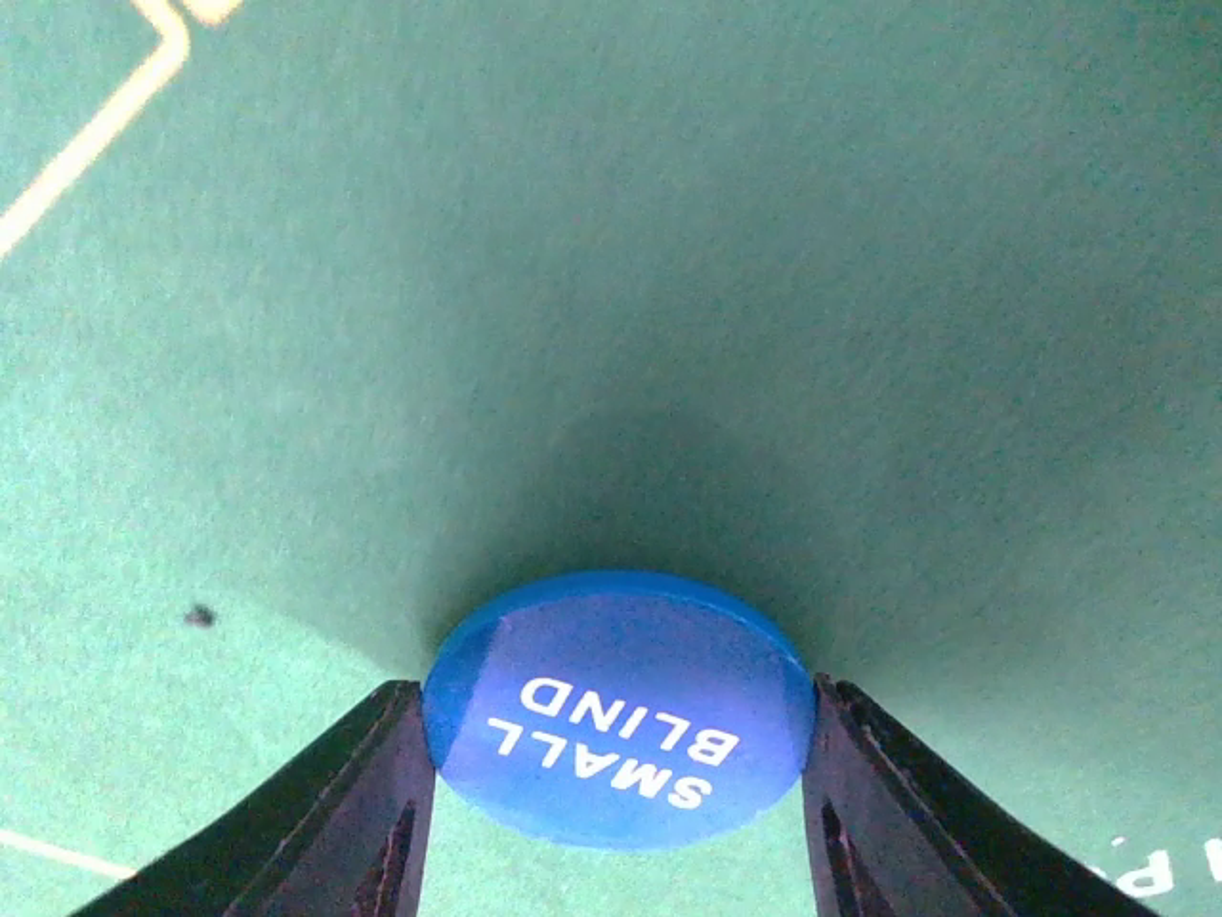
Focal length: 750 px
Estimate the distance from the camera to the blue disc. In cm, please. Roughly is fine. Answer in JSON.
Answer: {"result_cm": 9}
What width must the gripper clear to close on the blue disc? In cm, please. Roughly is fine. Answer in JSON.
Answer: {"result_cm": 5}
